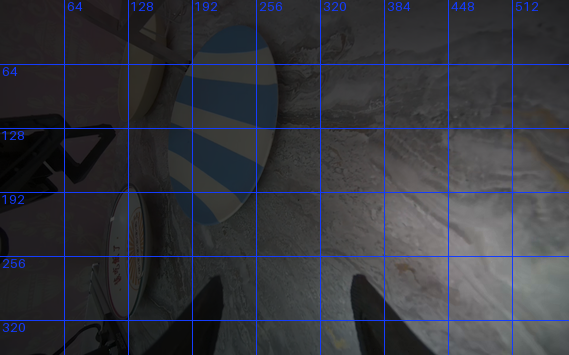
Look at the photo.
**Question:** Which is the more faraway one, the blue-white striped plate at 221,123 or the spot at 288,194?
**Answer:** The blue-white striped plate at 221,123

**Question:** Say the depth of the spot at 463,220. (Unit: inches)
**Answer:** 3.8 in

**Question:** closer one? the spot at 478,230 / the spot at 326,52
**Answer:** The spot at 478,230

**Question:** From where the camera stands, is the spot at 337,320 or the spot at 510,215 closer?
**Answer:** The spot at 510,215

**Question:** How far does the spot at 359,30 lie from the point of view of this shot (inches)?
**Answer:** 5.4 in

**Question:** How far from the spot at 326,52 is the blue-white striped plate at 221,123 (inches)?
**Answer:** 5.0 in

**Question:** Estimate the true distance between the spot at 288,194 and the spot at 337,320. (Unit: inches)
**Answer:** 3.4 in

